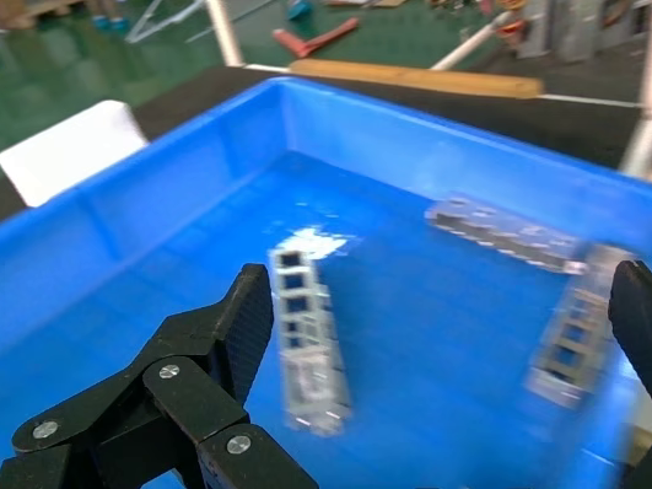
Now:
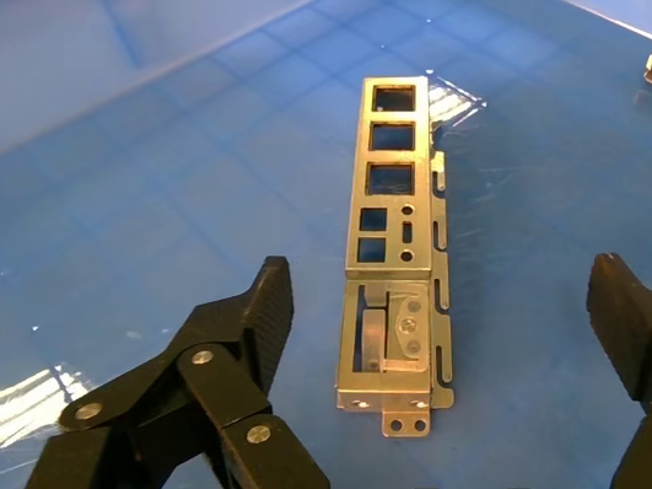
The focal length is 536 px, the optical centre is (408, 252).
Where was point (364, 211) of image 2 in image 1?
[284, 323]
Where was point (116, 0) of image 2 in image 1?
[103, 225]
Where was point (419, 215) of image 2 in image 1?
[318, 321]
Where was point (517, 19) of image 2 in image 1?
[355, 196]
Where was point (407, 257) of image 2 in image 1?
[314, 343]
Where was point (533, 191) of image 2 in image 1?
[379, 298]
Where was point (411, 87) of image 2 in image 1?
[299, 252]
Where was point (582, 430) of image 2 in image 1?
[421, 415]
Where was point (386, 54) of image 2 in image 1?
[278, 230]
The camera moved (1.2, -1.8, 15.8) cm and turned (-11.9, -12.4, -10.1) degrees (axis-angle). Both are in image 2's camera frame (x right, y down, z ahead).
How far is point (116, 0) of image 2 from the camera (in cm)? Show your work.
In image 1: (103, 225)
Lens distortion: small
Without the rotation = (103, 225) rotated by (11.9, 12.4, 10.1) degrees = (251, 77)
Shift in x = 251 - 116 = 135 px
Pixels from centre = 251 - 408 = -157 px
Depth = (focal length * move right - pixels from centre * move ahead) / shift = (536 * 1.2 - (-157) * 15.8) / 135 = (643.2 - (-2480.6)) / 135 = 3123.8 / 135 = 23.1 cm
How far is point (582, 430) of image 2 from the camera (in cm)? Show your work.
In image 1: (421, 415)
Lens distortion: small
Without the rotation = (421, 415) rotated by (11.9, 12.4, 10.1) degrees = (517, 311)
Shift in y = 311 - 430 = -119 px
Pixels from centre = 311 - 252 = 59 px
Depth = (focal length * move down - pixels from centre * move ahead) / shift = (536 * (-1.8) - 59 * 15.8) / (-119) = (-964.8 - 932.2) / (-119) = -1897 / (-119) = 15.9 cm
